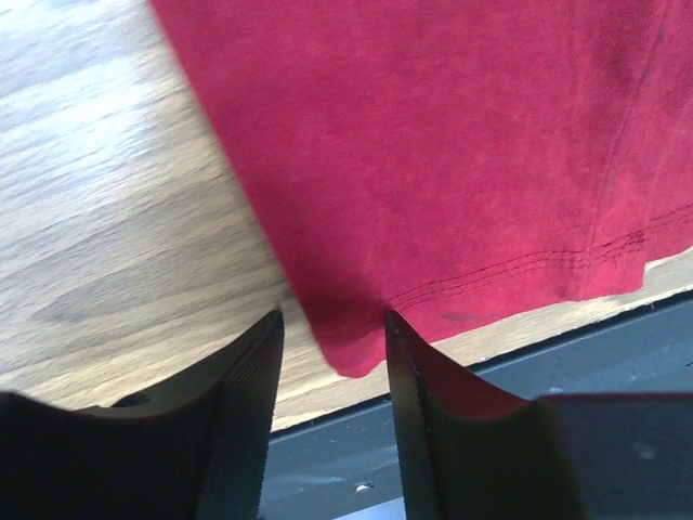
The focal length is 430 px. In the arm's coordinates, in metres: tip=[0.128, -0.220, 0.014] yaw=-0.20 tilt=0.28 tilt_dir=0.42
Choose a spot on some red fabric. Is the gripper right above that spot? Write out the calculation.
Red fabric: at (470, 163)
Where the gripper would land: (329, 312)
Error right in the image ≈ 0.042 m
Error up in the image ≈ 0.055 m
Image right, in the arm's axes = (cos(yaw), sin(yaw)) = (cos(-0.20), sin(-0.20)) = (0.980, -0.199)
Image up, in the arm's axes = (-sin(yaw), cos(yaw)) = (0.199, 0.980)
Move = error right * image right + error up * image up = 0.042 * (0.980, -0.199) + 0.055 * (0.199, 0.980) = (0.052, 0.046) m
New position = tip + move = (0.128, -0.220) + (0.052, 0.046) = (0.180, -0.174) m
Distance to move = sqrt(0.052^2 + 0.046^2) = 0.069 m
Lined up (within 0.02 m)? 0.069 >= 0.02, so no
